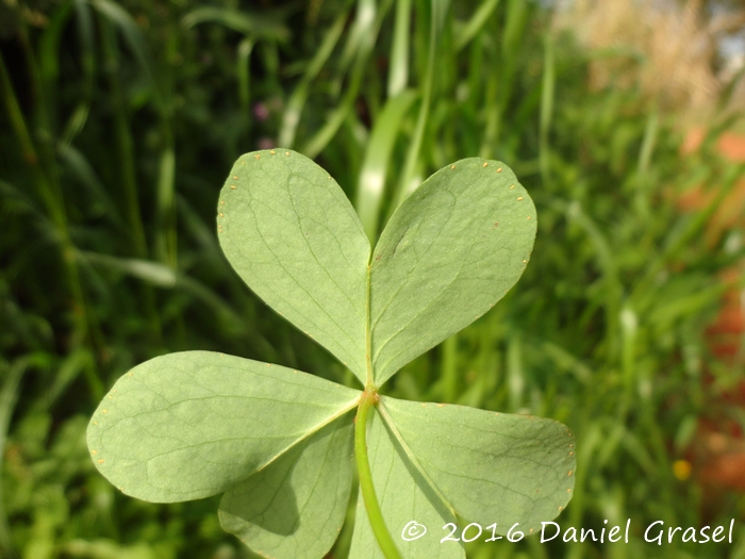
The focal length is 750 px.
| viewer distance to the green leaflet at pixel (x=204, y=422) | 7.4 centimetres |
| dist the green leaflet at pixel (x=204, y=422) to pixel (x=542, y=466) | 3.4 centimetres |
| pixel (x=509, y=455) / pixel (x=416, y=245) distance | 2.4 centimetres |
| pixel (x=509, y=455) depth from viewpoint | 7.7 centimetres |
| pixel (x=416, y=245) camera depth | 7.8 centimetres |
| viewer distance to pixel (x=542, y=466) | 7.6 centimetres |
